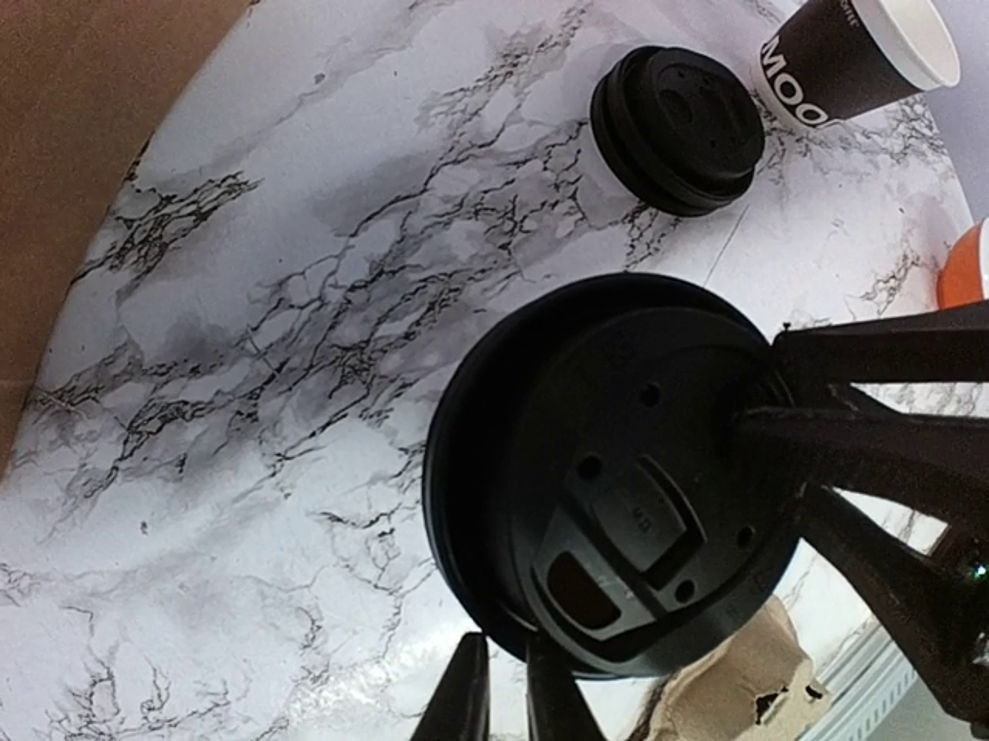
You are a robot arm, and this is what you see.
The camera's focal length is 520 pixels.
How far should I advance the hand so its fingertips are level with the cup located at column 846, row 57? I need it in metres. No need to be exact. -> That'd be 0.18 m.
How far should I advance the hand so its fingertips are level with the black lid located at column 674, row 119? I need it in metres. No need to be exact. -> That'd be 0.17 m.
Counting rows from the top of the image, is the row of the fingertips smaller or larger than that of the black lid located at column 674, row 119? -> The row number is larger for the fingertips.
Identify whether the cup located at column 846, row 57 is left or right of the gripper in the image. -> It's right for the cup located at column 846, row 57.
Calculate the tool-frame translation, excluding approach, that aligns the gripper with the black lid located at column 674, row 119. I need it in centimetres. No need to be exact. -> To center the black lid located at column 674, row 119 on the tool axis, the gripper moves 7 cm to the right and 11 cm up.
